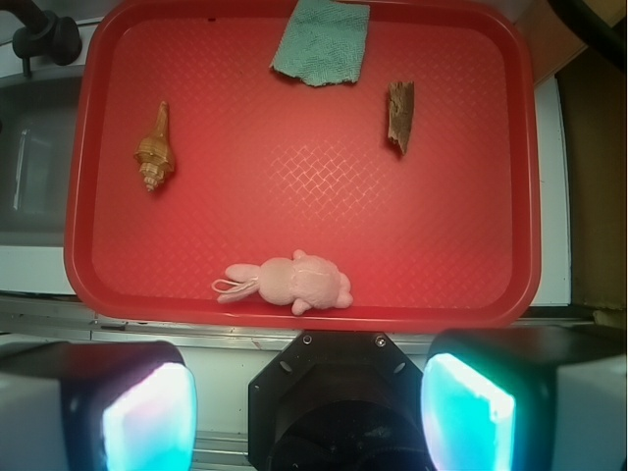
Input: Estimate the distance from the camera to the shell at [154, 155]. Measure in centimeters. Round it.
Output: 27 centimeters.
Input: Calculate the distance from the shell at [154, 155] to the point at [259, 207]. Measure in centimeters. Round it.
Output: 10 centimeters.
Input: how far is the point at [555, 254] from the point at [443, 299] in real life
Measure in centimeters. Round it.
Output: 12 centimeters.
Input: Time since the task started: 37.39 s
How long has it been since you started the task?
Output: 37.39 seconds
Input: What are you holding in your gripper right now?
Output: I'm not holding anything; my gripper is open and empty.
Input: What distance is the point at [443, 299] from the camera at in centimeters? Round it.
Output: 29 centimeters.
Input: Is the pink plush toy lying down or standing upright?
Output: Lying down
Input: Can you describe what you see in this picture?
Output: A red tray holds a spiral seashell, a piece of green cloth, a brown piece of what looks like bark or wood, and a pink plush toy, with two glowing gripper fingers at the bottom of the view.
